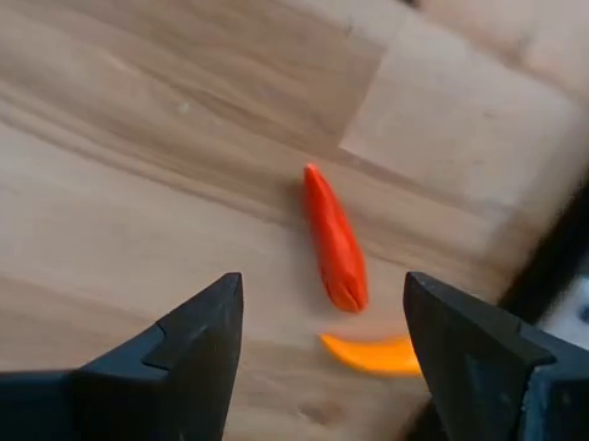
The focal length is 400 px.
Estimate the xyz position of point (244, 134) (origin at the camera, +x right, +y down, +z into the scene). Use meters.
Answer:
(-0.016, -0.029, 0.132)

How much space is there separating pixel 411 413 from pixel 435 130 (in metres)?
0.134

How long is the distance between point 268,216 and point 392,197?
0.046 metres

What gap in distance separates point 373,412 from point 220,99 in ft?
0.506

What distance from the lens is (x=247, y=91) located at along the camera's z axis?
0.417ft

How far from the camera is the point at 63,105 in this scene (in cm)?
12.2

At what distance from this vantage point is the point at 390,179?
0.144m

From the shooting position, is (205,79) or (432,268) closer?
(205,79)

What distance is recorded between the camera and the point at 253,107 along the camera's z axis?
0.424 feet

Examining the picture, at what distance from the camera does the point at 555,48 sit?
133 millimetres

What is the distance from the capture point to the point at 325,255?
146 millimetres

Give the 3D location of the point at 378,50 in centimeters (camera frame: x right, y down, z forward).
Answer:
(2.7, -5.4, 12.7)

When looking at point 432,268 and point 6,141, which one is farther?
point 432,268

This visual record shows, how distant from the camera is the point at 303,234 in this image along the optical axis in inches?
5.84

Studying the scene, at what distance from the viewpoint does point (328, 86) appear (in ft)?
0.424

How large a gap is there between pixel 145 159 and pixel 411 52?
9.4 centimetres
